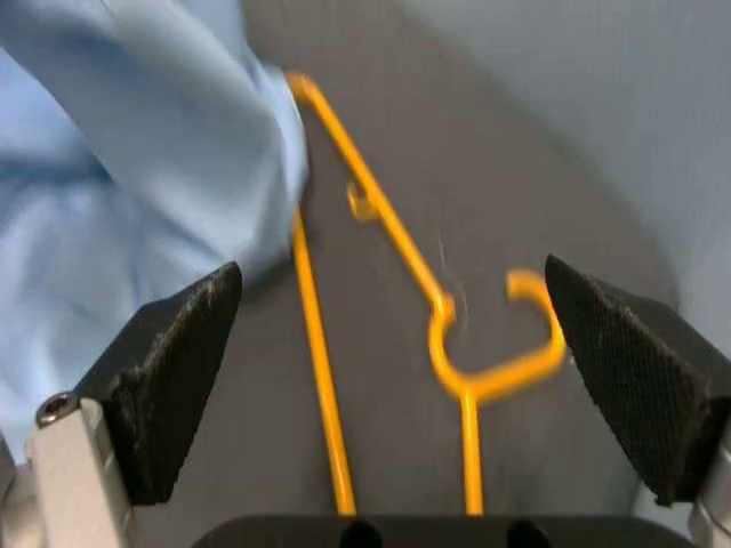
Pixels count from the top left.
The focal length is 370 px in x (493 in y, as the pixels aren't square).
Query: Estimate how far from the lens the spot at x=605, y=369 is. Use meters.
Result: About 0.094 meters
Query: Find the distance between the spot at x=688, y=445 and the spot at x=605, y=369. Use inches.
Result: About 0.9 inches
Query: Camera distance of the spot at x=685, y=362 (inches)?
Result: About 2.9 inches
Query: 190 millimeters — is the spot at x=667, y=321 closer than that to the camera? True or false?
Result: True
